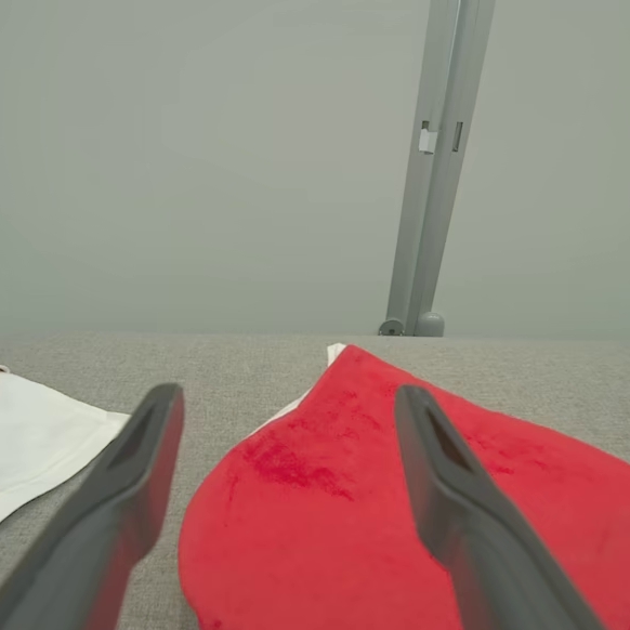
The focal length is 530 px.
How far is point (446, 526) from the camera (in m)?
0.080
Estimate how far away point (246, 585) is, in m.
0.188
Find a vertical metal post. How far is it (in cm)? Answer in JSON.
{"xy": [453, 34], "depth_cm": 58.3}
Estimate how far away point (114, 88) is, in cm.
60.2
